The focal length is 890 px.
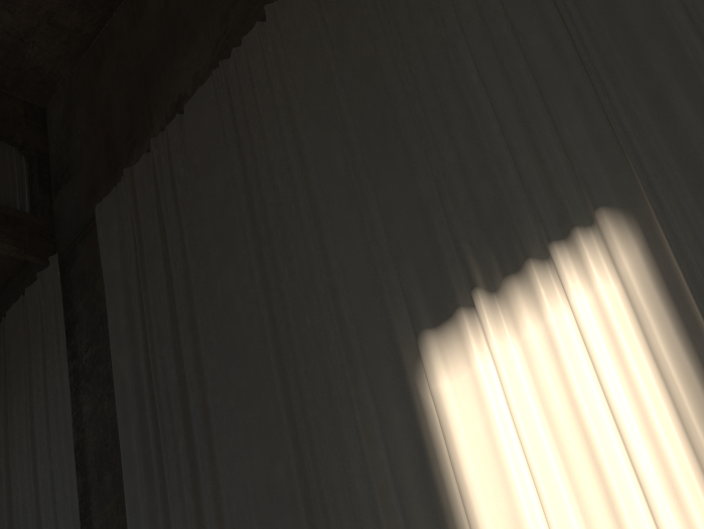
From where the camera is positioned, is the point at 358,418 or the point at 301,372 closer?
the point at 358,418

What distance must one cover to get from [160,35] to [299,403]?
585 cm

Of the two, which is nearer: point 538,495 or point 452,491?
point 538,495

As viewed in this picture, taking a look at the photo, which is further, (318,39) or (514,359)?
(318,39)

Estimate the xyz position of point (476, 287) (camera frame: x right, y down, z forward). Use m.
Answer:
(0.87, 0.16, 6.12)

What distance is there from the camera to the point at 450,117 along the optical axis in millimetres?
6841

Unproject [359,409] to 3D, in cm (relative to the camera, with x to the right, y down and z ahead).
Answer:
(5, 111, 671)

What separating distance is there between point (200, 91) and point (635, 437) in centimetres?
645

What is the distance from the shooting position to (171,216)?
9.56m

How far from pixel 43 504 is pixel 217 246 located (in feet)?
12.8

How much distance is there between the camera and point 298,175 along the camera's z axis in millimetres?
8160

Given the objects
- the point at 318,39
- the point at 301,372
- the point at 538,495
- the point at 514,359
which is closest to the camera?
the point at 538,495

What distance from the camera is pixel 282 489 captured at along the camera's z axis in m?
7.16

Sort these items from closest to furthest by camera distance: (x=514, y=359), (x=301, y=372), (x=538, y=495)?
(x=538, y=495) → (x=514, y=359) → (x=301, y=372)

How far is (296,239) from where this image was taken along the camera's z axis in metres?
7.88

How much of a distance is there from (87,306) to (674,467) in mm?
7978

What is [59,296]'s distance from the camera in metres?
11.2

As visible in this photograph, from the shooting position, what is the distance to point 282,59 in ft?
28.8

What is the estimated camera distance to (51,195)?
12505 millimetres

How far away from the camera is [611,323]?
17.4 ft

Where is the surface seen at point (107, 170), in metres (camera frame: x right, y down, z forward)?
(-3.04, -1.14, 11.42)

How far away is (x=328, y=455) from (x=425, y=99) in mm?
2911

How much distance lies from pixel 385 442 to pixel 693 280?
8.34 ft
